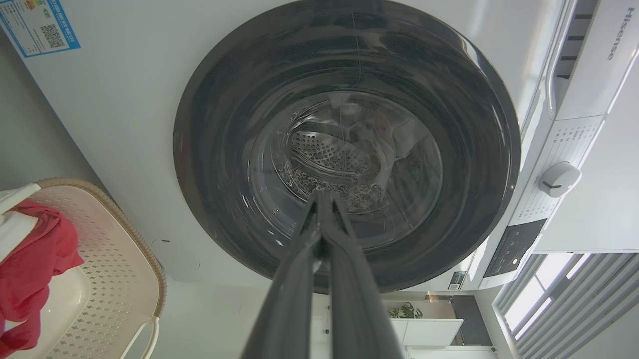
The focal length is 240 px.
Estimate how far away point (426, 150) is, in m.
0.339
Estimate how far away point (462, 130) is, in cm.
29.8
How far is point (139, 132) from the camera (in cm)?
36.4
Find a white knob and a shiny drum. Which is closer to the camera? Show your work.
White knob: at (559, 178), depth: about 34.9 cm
Shiny drum: at (329, 157), depth: about 41.2 cm
Depths: 34.9 < 41.2
Answer: white knob
